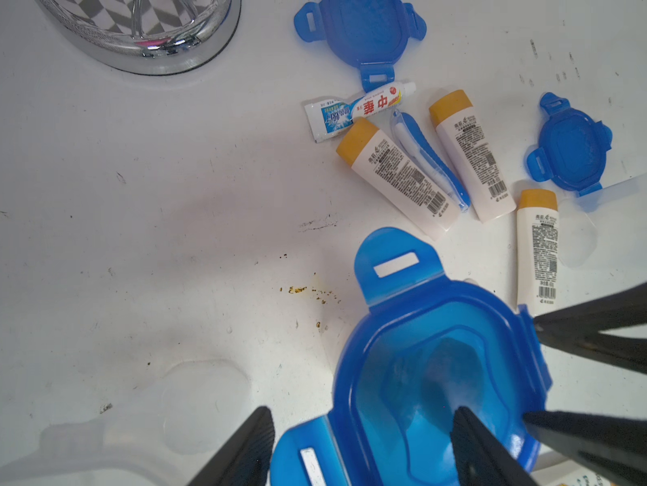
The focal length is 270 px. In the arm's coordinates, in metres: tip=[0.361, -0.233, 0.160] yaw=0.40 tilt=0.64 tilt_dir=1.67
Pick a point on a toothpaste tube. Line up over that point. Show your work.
Toothpaste tube: pixel (358, 109)
Spot straight below the gripper: (350, 413)
Offset right in the image ≈ 0.034 m
Offset up in the image ≈ 0.195 m
Image right, in the arm's axes = (cos(yaw), sin(yaw)) = (cos(0.40), sin(0.40)) = (0.921, 0.389)
Image up, in the arm's axes = (-sin(yaw), cos(yaw)) = (-0.389, 0.921)
Move = offset right · image right + offset up · image up = 0.034 · (0.921, 0.389) + 0.195 · (-0.389, 0.921) = (-0.045, 0.193) m
Target = tip + move = (0.361, -0.233) + (-0.045, 0.193) = (0.316, -0.040) m
Distance to move = √((-0.045)² + 0.193²) = 0.198 m
Lined up before moving (within 0.02 m)? 0.198 ≥ 0.02, so no
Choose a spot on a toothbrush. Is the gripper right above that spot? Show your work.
Toothbrush: pixel (428, 159)
Spot straight below the gripper: (350, 413)
Offset right in the image ≈ 0.103 m
Offset up in the image ≈ 0.161 m
Image right, in the arm's axes = (cos(yaw), sin(yaw)) = (cos(0.40), sin(0.40)) = (0.921, 0.389)
Image up, in the arm's axes = (-sin(yaw), cos(yaw)) = (-0.389, 0.921)
Move = offset right · image right + offset up · image up = 0.103 · (0.921, 0.389) + 0.161 · (-0.389, 0.921) = (0.032, 0.188) m
Target = tip + move = (0.361, -0.233) + (0.032, 0.188) = (0.393, -0.045) m
Distance to move = √(0.032² + 0.188²) = 0.191 m
Lined up (within 0.02 m)? 0.191 ≥ 0.02, so no
